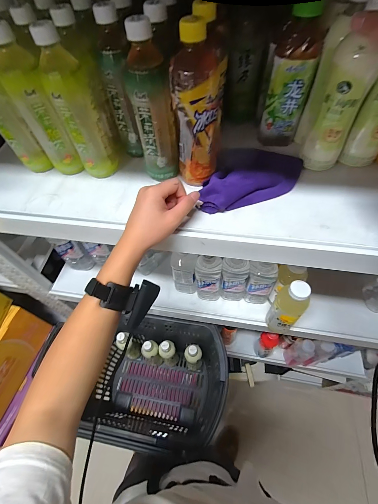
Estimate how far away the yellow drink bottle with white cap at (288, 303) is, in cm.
56.3
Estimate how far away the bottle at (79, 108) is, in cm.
39.3
